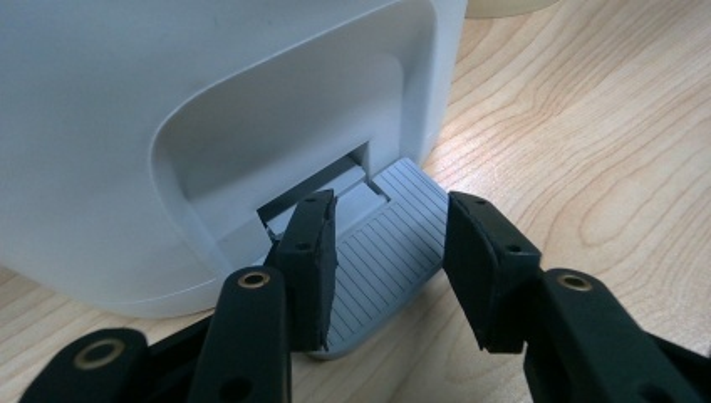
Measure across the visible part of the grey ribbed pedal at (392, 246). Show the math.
Real size ≈ 5.9 cm
Edge pixels: (325, 358), (431, 181)
Apparent size = √((431 - 325)² + (358 - 181)²) = 206 px
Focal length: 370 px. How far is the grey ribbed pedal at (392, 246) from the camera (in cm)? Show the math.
Depth = focal length · real size / apparent size = 370 · 5.9 / 206 = 10.6 cm
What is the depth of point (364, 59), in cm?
8.5
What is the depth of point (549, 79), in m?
0.179
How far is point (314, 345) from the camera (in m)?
0.076
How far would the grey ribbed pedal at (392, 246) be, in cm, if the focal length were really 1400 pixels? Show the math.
Depth = focal length · real size / apparent size = 1400 · 5.9 / 206 = 40.1 cm
